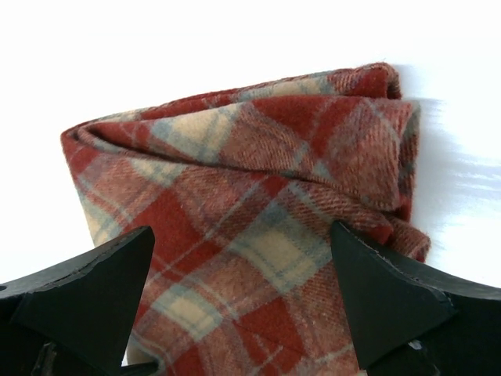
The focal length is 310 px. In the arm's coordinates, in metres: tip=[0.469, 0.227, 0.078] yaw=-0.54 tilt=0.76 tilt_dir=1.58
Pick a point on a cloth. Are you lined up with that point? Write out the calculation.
Cloth: at (240, 176)
Spot straight below the gripper: (246, 222)
Gap right in the image ≈ -0.004 m
Gap up in the image ≈ 0.023 m
Image right, in the arm's axes = (cos(yaw), sin(yaw)) = (cos(-0.54), sin(-0.54)) = (0.858, -0.514)
Image up, in the arm's axes = (-sin(yaw), cos(yaw)) = (0.514, 0.858)
Move = gap right × image right + gap up × image up = -0.004 × (0.858, -0.514) + 0.023 × (0.514, 0.858) = (0.008, 0.022) m
Goal = tip + move = (0.469, 0.227) + (0.008, 0.022) = (0.477, 0.249) m
Length of the move = √(0.008² + 0.022²) = 0.023 m
Lined up (within 0.02 m)? 0.023 ≥ 0.02, so no
